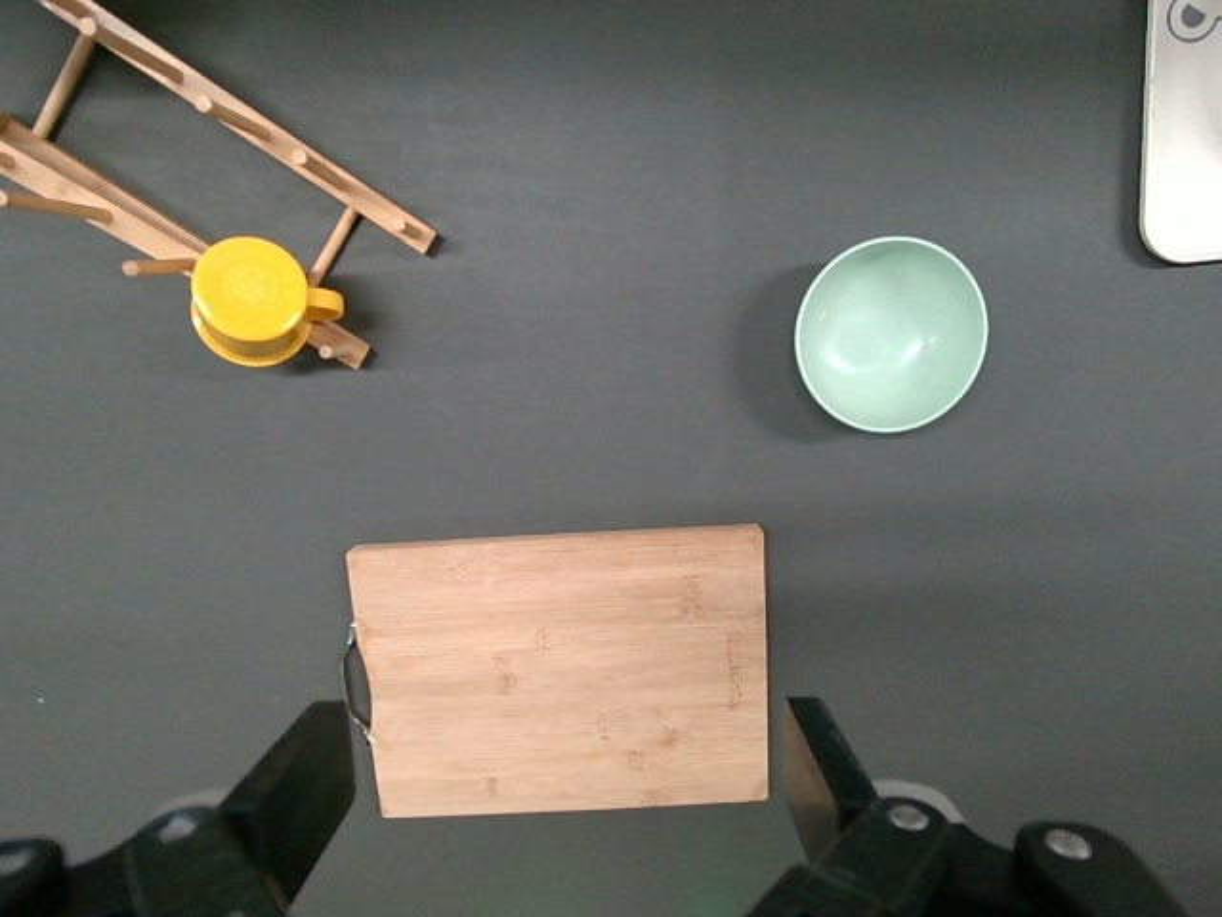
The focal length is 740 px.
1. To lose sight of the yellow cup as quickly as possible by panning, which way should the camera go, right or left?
right
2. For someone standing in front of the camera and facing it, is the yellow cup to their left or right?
right
